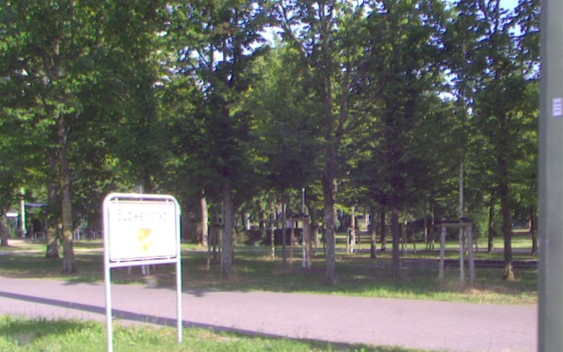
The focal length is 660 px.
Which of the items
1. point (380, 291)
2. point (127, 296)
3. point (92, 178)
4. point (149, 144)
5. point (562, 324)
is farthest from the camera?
point (92, 178)

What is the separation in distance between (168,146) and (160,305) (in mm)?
4478

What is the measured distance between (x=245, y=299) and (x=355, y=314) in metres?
2.72

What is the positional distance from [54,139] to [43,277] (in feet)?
14.0

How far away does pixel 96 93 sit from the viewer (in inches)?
806

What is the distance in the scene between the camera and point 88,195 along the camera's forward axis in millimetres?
21181

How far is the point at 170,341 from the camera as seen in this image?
8023 millimetres

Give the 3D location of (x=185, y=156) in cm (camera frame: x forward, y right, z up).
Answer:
(1492, -206, 37)

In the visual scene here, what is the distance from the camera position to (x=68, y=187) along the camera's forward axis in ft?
64.0

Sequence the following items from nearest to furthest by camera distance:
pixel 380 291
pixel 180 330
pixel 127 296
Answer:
1. pixel 180 330
2. pixel 380 291
3. pixel 127 296

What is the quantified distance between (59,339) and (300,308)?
11.7 ft

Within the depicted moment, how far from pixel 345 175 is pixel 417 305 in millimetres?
4520

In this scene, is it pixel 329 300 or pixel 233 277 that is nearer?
pixel 329 300

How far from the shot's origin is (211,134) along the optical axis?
15.6 meters

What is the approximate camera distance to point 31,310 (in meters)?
11.4

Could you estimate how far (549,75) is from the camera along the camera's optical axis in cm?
526

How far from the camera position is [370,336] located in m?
7.76

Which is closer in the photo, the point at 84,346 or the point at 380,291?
the point at 84,346

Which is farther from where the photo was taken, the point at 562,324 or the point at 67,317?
the point at 67,317

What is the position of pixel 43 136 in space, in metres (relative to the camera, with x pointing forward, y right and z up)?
(18.98, -6.42, 0.99)

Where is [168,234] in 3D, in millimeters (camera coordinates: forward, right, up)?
(7608, -1264, -645)

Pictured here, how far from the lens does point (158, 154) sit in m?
17.8

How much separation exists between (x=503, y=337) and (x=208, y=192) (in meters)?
9.89
